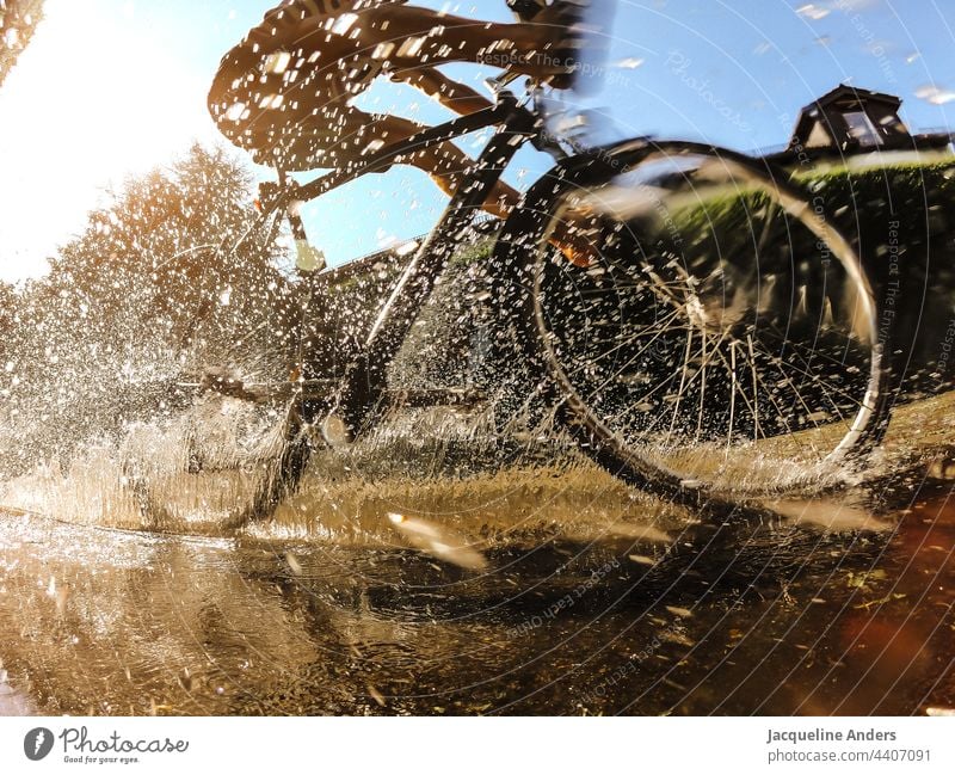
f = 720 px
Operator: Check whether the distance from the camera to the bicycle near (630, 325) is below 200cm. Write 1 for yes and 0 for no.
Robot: 1
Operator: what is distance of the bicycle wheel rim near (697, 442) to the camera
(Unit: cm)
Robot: Roughly 130.0cm.
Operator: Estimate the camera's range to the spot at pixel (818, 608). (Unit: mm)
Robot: Roughly 1147mm.
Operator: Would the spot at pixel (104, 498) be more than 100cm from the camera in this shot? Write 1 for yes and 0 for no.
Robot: 1
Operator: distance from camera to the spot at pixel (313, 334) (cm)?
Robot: Roughly 175.5cm.
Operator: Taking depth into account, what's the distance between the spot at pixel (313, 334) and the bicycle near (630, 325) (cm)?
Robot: Roughly 80.3cm.
